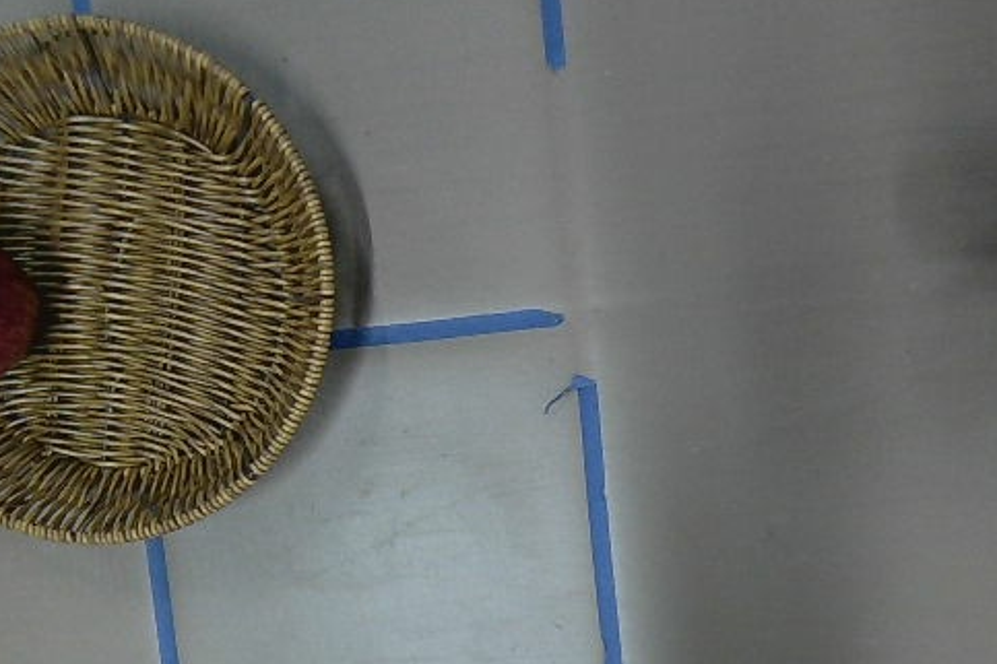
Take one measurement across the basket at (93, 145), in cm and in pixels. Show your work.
True size ≈ 24.3 cm
Edge pixels: (115, 21), (115, 541)
Size in pixels = 541 - 21 = 520 px
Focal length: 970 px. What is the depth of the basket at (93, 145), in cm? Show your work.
Distance from the camera = focal length × true size / size in pixels = 970 × 24.3 / 520 = 45.3 cm
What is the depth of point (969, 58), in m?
0.450
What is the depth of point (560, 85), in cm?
46.3
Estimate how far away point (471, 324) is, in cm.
48.0
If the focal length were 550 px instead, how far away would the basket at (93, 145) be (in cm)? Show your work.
Distance from the camera = focal length × true size / size in pixels = 550 × 24.3 / 520 = 25.7 cm
